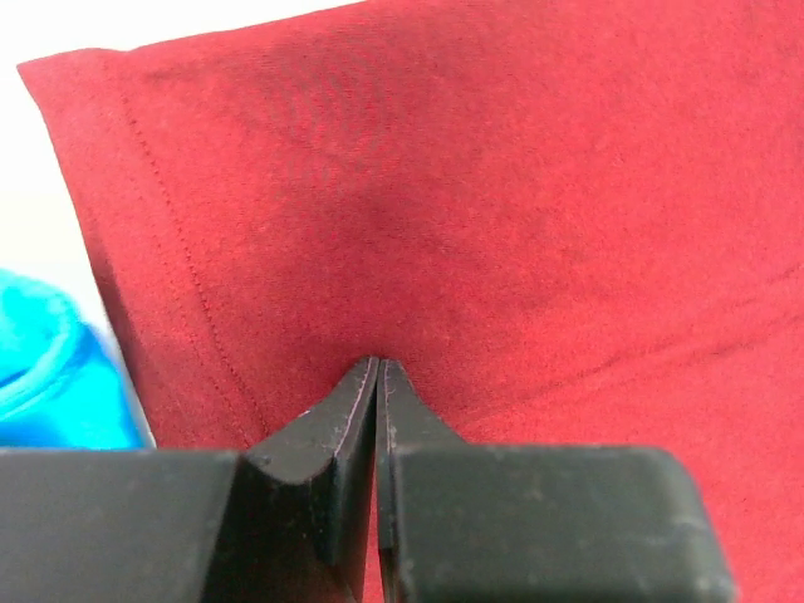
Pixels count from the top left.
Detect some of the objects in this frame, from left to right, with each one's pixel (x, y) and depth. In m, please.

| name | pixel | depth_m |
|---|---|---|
| blue plastic object | [59, 387] | 0.118 |
| red cloth | [570, 221] | 0.172 |

